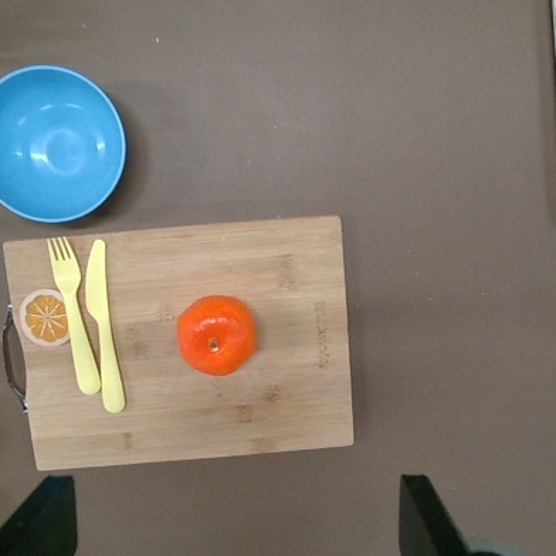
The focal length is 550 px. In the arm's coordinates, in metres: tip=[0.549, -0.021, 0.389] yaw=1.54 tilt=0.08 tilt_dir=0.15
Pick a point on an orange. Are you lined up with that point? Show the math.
Orange: at (217, 331)
Spot straight below the gripper: (258, 277)
Offset right in the image ≈ -0.036 m
Offset up in the image ≈ -0.038 m
Image right, in the arm's axes = (cos(yaw), sin(yaw)) = (cos(1.54), sin(1.54)) = (0.031, 1.000)
Image up, in the arm's axes = (-sin(yaw), cos(yaw)) = (-1.000, 0.031)
Move = offset right × image right + offset up × image up = -0.036 × (0.031, 1.000) + (-0.038) × (-1.000, 0.031) = (0.037, -0.037) m
Goal = tip + move = (0.549, -0.021) + (0.037, -0.037) = (0.586, -0.058) m
Distance to move = √(0.037² + (-0.037)²) = 0.052 m
Lined up (within 0.02 m)? 0.052 ≥ 0.02, so no
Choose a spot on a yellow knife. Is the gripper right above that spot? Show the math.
Yellow knife: at (97, 291)
Spot straight below the gripper: (258, 277)
Offset right in the image ≈ -0.157 m
Offset up in the image ≈ -0.010 m
Image right, in the arm's axes = (cos(yaw), sin(yaw)) = (cos(1.54), sin(1.54)) = (0.031, 1.000)
Image up, in the arm's axes = (-sin(yaw), cos(yaw)) = (-1.000, 0.031)
Move = offset right × image right + offset up × image up = -0.157 × (0.031, 1.000) + (-0.010) × (-1.000, 0.031) = (0.005, -0.157) m
Goal = tip + move = (0.549, -0.021) + (0.005, -0.157) = (0.554, -0.178) m
Distance to move = √(0.005² + (-0.157)²) = 0.157 m
Lined up (within 0.02 m)? 0.157 ≥ 0.02, so no
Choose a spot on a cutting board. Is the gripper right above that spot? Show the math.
Cutting board: at (287, 400)
Spot straight below the gripper: (258, 277)
Offset right in the image ≈ 0.027 m
Offset up in the image ≈ -0.127 m
Image right, in the arm's axes = (cos(yaw), sin(yaw)) = (cos(1.54), sin(1.54)) = (0.031, 1.000)
Image up, in the arm's axes = (-sin(yaw), cos(yaw)) = (-1.000, 0.031)
Move = offset right × image right + offset up × image up = 0.027 × (0.031, 1.000) + (-0.127) × (-1.000, 0.031) = (0.128, 0.023) m
Goal = tip + move = (0.549, -0.021) + (0.128, 0.023) = (0.677, 0.002) m
Distance to move = √(0.128² + 0.023²) = 0.130 m
Lined up (within 0.02 m)? 0.130 ≥ 0.02, so no
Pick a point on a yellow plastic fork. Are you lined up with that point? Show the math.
Yellow plastic fork: at (65, 270)
Spot straight below the gripper: (258, 277)
Offset right in the image ≈ -0.185 m
Offset up in the image ≈ 0.012 m
Image right, in the arm's axes = (cos(yaw), sin(yaw)) = (cos(1.54), sin(1.54)) = (0.031, 1.000)
Image up, in the arm's axes = (-sin(yaw), cos(yaw)) = (-1.000, 0.031)
Move = offset right × image right + offset up × image up = -0.185 × (0.031, 1.000) + 0.012 × (-1.000, 0.031) = (-0.018, -0.185) m
Goal = tip + move = (0.549, -0.021) + (-0.018, -0.185) = (0.531, -0.206) m
Distance to move = √((-0.018)² + (-0.185)²) = 0.186 m
Lined up (within 0.02 m)? 0.186 ≥ 0.02, so no
